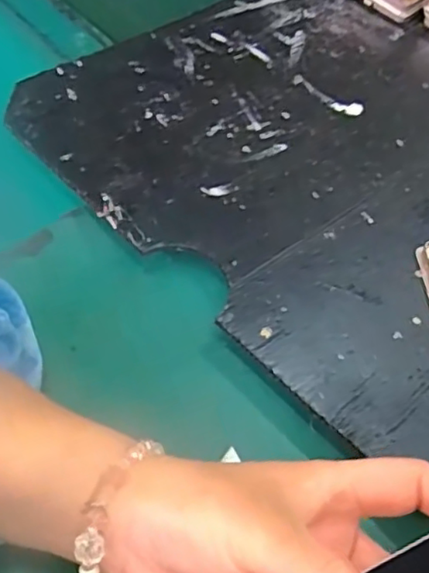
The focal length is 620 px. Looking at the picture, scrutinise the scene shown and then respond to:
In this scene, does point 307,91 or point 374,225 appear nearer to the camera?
point 374,225

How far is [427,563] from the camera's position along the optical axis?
208 millimetres

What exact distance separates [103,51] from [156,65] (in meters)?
0.046

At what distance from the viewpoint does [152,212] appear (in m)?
0.390

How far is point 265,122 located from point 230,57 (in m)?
0.083

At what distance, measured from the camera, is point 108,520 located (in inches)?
9.02

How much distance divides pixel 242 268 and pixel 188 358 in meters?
0.064

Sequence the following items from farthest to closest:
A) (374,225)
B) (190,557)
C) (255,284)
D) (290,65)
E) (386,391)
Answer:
(290,65)
(374,225)
(255,284)
(386,391)
(190,557)

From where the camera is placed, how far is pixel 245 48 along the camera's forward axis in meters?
0.520

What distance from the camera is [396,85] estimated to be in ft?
1.660

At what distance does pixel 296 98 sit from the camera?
484mm

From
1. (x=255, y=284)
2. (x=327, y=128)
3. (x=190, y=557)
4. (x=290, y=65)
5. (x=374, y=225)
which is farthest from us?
(x=290, y=65)

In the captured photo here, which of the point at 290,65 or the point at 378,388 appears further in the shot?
the point at 290,65

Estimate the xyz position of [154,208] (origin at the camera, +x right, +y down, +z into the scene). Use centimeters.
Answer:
(-3.8, -4.8, 39.4)

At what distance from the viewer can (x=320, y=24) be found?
551 mm

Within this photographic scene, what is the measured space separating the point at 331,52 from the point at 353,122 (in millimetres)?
90

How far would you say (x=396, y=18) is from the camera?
553 mm

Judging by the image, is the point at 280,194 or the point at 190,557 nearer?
the point at 190,557

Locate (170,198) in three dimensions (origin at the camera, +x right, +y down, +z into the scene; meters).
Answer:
(-0.028, -0.055, 0.400)

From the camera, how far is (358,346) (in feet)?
1.127

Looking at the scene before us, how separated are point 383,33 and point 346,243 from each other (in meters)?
0.252

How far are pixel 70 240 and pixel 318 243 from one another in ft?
0.507

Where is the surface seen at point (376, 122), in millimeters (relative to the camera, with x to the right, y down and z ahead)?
(119, -120, 475)
